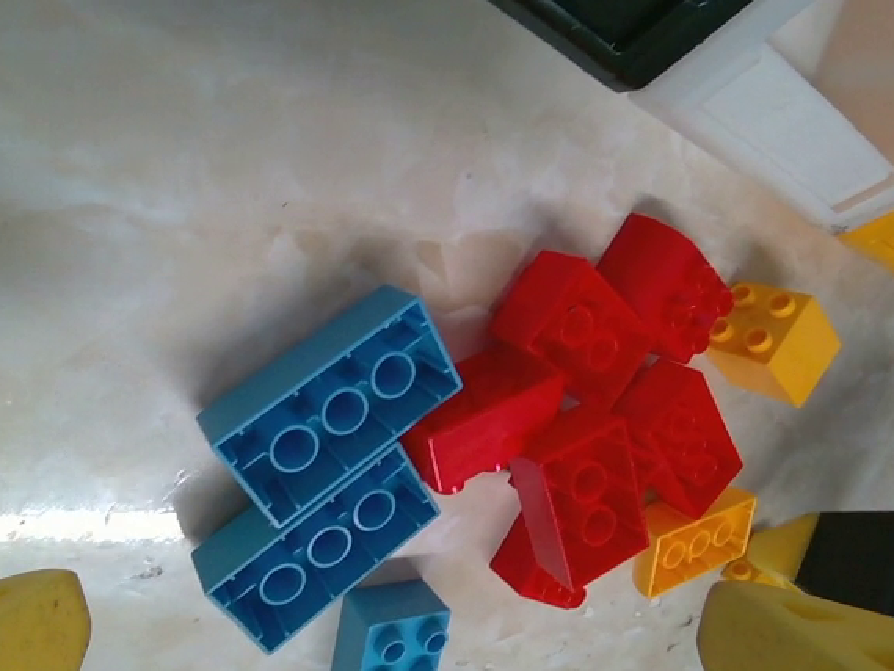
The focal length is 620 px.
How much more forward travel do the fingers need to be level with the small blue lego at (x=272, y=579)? 6.0 centimeters
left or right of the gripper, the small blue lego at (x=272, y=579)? Left
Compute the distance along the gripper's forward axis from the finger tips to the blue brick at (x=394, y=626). 7.4 centimeters
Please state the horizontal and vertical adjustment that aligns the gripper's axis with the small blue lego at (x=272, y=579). 3.4 centimeters left; 5.2 centimeters down
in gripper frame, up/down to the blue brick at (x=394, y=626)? 8.5 centimeters down
